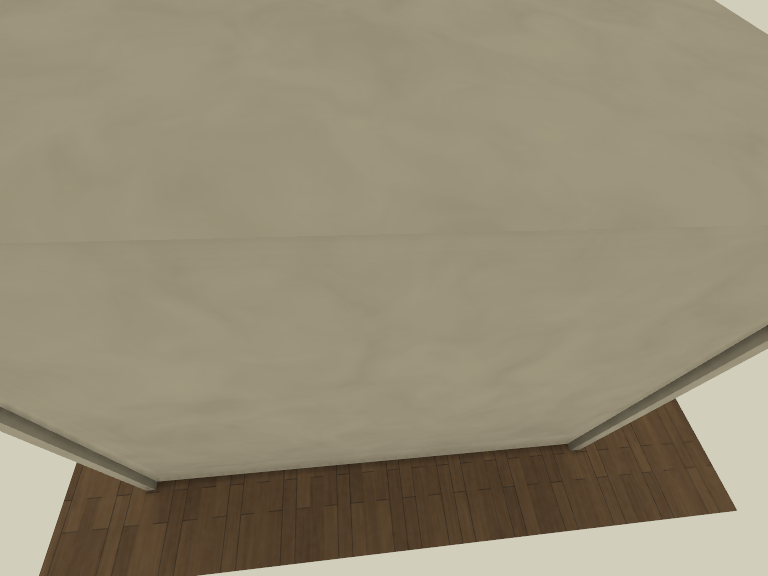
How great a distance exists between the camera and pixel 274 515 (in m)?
2.578

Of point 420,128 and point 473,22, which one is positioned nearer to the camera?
point 420,128

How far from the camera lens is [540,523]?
104.80 inches

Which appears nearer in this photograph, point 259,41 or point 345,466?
point 259,41

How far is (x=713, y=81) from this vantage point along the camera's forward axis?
1293 mm

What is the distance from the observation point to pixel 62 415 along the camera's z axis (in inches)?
62.14

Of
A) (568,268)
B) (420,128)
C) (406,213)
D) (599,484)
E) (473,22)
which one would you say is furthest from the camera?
(599,484)

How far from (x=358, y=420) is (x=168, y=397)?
89.7cm

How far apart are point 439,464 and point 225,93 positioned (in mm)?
2675

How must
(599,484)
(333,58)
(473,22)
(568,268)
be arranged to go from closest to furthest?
1. (568,268)
2. (333,58)
3. (473,22)
4. (599,484)

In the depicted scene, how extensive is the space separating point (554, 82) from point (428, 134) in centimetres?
52.8

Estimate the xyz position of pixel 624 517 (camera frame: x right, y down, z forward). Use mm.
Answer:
(1674, 1598, 2721)

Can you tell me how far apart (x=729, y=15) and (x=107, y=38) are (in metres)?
2.418

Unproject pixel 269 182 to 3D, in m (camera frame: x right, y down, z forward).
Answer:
(-0.246, -0.227, 0.841)

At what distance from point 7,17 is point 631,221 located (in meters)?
1.876

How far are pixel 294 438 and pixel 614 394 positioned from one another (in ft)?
5.751

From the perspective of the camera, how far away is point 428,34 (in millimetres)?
1350

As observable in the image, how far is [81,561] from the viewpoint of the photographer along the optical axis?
236.6 cm

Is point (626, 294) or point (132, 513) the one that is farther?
point (132, 513)

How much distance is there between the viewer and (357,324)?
4.048 feet

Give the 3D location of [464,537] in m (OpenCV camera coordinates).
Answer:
(0.532, 1.649, 2.582)

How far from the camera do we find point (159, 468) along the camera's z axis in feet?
7.803

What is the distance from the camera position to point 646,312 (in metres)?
1.367
